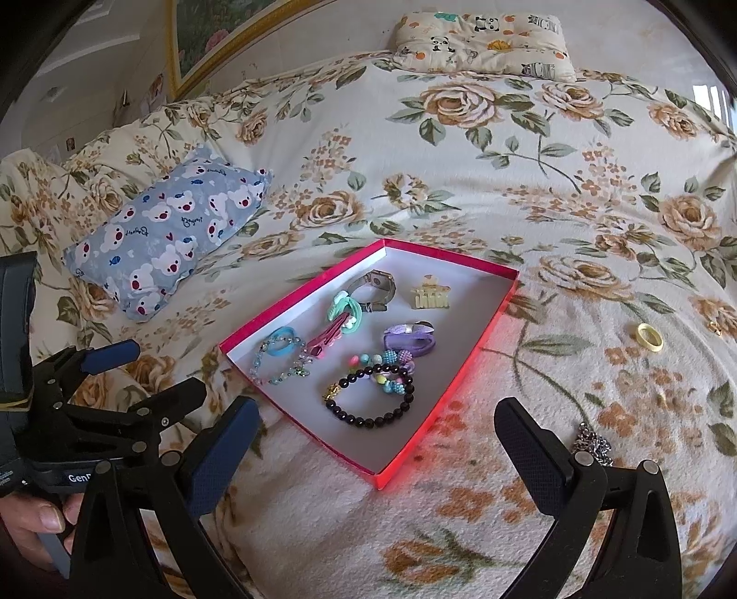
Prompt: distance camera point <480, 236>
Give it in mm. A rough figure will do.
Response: ~429mm.

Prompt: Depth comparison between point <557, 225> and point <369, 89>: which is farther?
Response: Point <369, 89>.

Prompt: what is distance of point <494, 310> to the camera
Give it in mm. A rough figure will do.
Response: ~287mm.

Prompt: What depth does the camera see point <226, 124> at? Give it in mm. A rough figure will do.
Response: ~669mm.

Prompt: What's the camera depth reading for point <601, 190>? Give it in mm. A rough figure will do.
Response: ~380mm.

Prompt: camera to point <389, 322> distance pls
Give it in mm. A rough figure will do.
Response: ~296mm.

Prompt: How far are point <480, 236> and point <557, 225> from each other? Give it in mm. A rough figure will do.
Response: ~154mm.

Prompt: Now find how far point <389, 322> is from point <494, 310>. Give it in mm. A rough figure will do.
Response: ~114mm.

